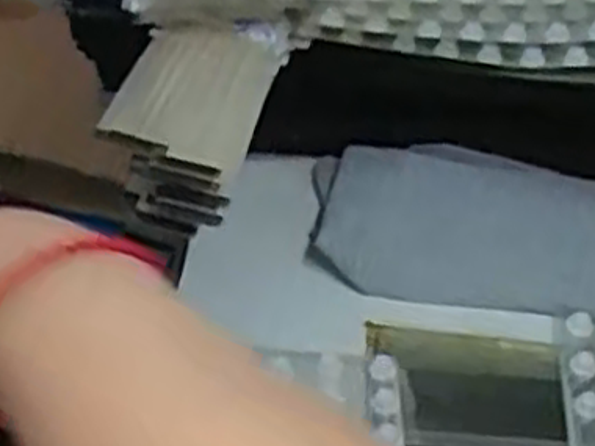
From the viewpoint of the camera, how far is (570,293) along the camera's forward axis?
1.506 feet

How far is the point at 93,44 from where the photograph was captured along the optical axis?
1.592ft

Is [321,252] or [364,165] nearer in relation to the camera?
[321,252]

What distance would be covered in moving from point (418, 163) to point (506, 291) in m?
0.090

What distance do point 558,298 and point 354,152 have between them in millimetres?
126

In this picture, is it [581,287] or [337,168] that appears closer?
[581,287]

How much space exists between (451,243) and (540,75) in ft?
0.282

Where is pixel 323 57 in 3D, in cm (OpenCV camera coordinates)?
(1.2, -7.4, 46.9)

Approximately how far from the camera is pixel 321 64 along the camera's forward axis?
0.474 metres

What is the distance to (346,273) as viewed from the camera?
1.489 ft

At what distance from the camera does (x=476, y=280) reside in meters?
0.469

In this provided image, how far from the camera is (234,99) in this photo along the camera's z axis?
41.7cm

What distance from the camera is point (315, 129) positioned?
51.4 cm

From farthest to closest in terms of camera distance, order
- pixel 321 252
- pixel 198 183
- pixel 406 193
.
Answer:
pixel 406 193 → pixel 321 252 → pixel 198 183

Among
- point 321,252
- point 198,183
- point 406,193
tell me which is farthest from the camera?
point 406,193

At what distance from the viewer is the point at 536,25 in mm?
466

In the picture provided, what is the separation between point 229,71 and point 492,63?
0.400 ft

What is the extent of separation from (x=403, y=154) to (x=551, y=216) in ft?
0.256

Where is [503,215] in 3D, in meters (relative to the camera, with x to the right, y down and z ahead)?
(0.098, -0.004, 0.499)

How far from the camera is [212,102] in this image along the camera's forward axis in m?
0.422

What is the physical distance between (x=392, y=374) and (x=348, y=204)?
11.7 cm

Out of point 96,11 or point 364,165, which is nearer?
point 96,11

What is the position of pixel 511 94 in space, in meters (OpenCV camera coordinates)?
(0.099, -0.059, 0.485)
